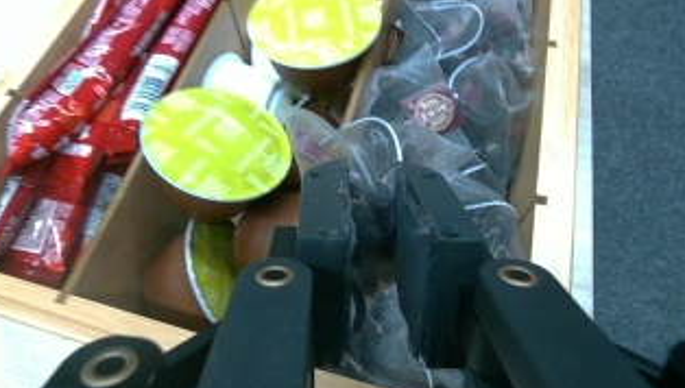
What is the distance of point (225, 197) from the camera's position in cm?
15.5

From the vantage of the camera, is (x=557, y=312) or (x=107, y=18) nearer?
(x=557, y=312)

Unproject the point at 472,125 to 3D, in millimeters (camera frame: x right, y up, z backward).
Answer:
(52, 28, -190)

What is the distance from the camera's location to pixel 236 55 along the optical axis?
22.3cm

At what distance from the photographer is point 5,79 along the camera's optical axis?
0.192 m

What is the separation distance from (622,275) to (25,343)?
3.040 feet

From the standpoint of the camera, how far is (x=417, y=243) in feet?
0.275

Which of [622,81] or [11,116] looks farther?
[622,81]

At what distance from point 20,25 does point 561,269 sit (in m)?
0.363

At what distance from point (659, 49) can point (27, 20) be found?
1.251 metres

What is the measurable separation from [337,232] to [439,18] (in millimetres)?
163

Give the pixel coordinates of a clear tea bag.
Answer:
(367,236)

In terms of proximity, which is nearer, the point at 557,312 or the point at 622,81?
the point at 557,312

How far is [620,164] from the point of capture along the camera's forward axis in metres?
0.970

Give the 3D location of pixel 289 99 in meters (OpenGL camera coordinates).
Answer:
(-0.024, 0.043, -0.210)

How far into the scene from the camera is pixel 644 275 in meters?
0.868

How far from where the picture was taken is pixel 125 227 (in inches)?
6.66

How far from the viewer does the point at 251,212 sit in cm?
18.2
